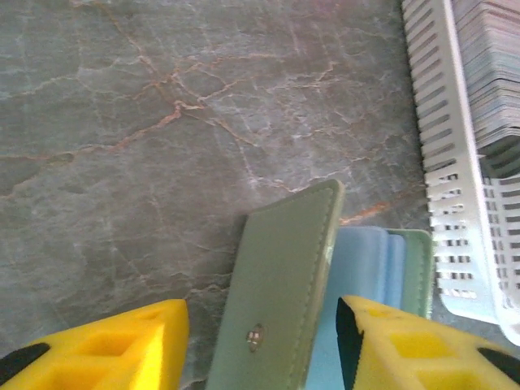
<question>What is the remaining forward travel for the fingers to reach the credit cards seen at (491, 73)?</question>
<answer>About 0.120 m</answer>
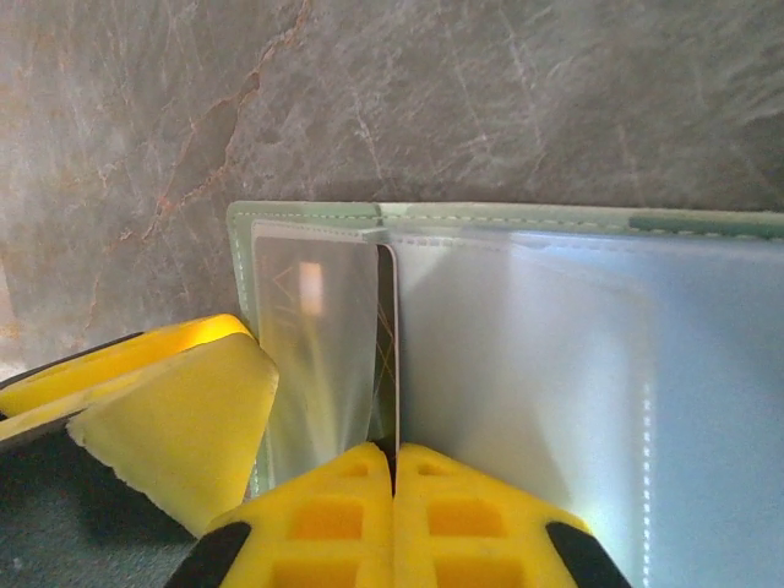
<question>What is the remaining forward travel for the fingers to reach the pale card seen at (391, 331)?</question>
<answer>About 0.011 m</answer>
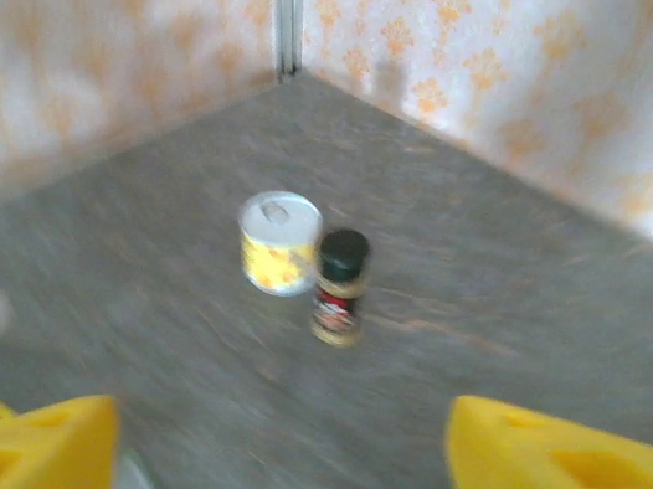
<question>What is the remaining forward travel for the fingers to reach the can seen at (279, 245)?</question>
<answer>About 0.315 m</answer>
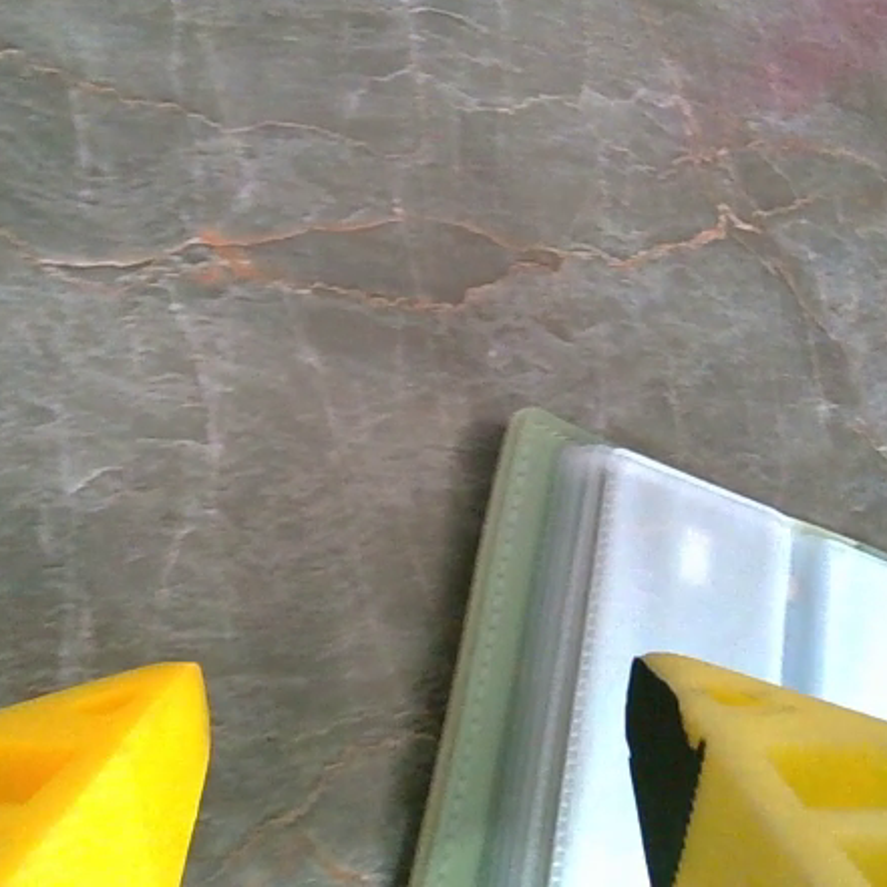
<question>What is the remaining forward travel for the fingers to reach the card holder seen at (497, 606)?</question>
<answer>About 0.039 m</answer>
